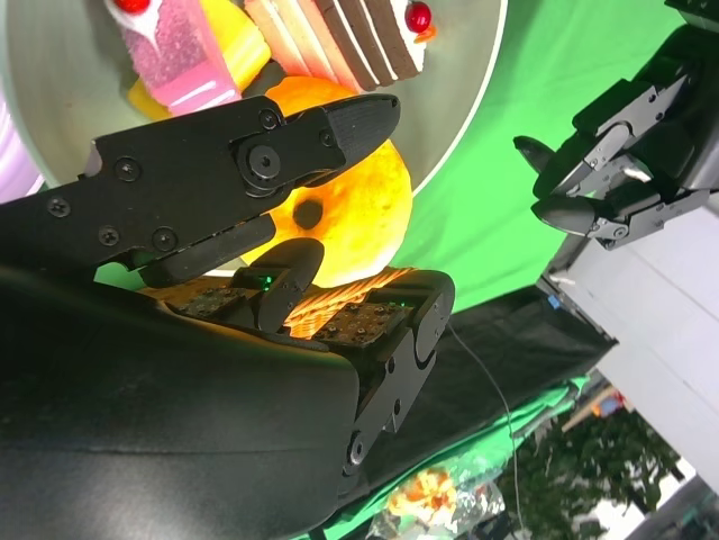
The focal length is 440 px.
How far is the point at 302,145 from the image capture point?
0.283 ft

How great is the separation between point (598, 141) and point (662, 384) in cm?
257.2

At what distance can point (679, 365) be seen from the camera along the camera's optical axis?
7.153ft

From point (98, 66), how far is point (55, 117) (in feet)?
0.123

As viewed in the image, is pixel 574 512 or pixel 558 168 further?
pixel 574 512

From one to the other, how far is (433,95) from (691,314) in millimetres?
2453

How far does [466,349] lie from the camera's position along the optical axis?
1005mm

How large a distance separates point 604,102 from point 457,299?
397 mm

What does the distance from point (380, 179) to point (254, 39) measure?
8.6 centimetres

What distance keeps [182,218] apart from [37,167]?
0.110 m

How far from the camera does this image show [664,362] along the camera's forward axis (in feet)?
7.352

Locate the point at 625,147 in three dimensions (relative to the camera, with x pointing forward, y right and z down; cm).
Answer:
(24.8, 14.9, -6.9)

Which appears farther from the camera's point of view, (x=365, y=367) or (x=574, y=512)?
(x=574, y=512)

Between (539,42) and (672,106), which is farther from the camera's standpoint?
(539,42)

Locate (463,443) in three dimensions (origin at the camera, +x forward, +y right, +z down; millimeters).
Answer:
(894, 201, 360)

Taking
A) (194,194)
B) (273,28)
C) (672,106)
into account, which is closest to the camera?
(194,194)

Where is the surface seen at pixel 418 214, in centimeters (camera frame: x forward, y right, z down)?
(42.2, 5.1, -5.2)

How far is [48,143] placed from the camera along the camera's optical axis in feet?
0.491

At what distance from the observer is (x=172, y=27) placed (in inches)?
6.33

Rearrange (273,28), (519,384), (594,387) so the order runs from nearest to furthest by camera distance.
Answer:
(273,28)
(519,384)
(594,387)

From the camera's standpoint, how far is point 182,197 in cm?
7.3

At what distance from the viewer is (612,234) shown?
0.264m

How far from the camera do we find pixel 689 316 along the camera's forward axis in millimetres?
2115
